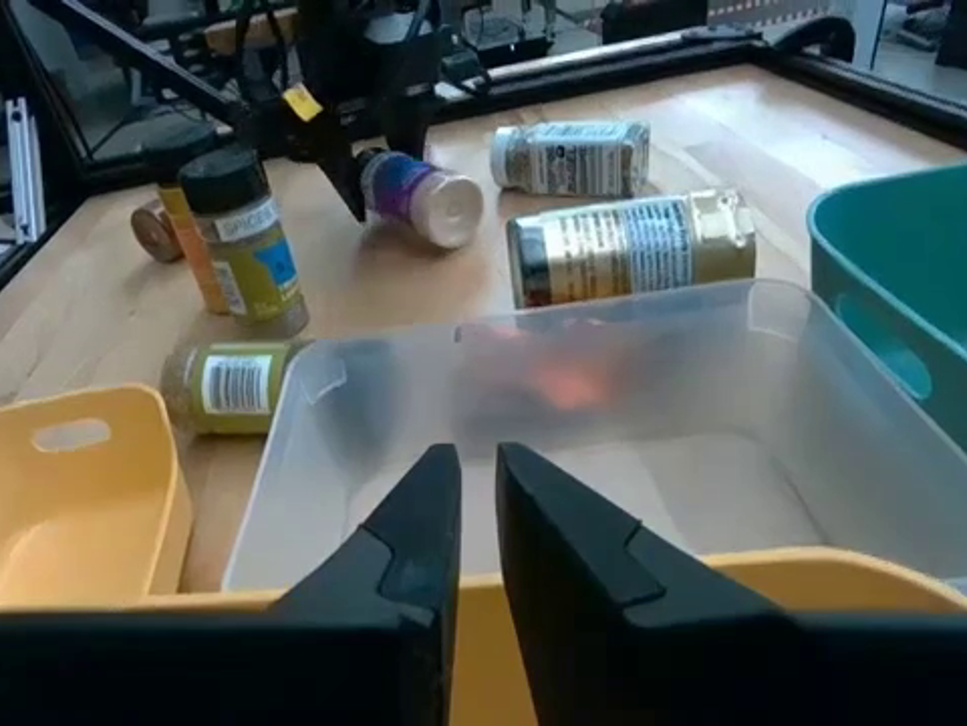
Exercise: find the lateral displacement from the fingertips to the teal plastic bin at (933, 240). Tell me briefly.
For the teal plastic bin at (933, 240): 220 mm to the right.
Aligning with the black lid at (222, 178). Lateral correction? Vertical correction? Tell me briefly.
Go 114 mm to the left and 25 mm up.
Determine the vertical component, in the gripper camera image, of the teal plastic bin at (933, 240)'s offset from the gripper's pointing line. Tell me briefly.
6 mm up in the tool frame.
